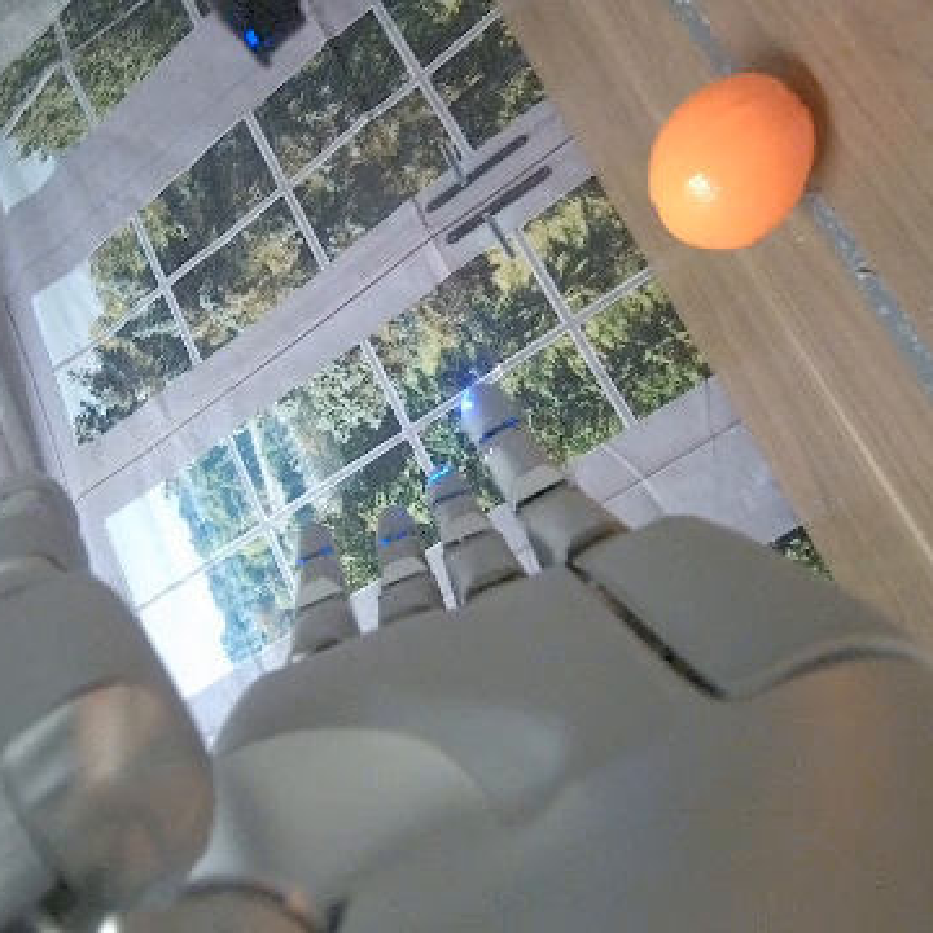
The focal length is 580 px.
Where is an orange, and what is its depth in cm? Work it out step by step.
Pixel: (729, 164)
Edge pixels: (679, 109), (787, 217)
Size in the image = sqrt((787 - 679)^2 + (217 - 109)^2) = 153 px
Physical size: about 7.3 cm
Depth = focal length * physical size / size in the image = 580 * 7.3 / 153 = 27.7 cm
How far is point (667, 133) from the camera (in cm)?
29.9
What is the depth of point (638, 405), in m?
0.573
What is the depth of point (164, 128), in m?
0.777
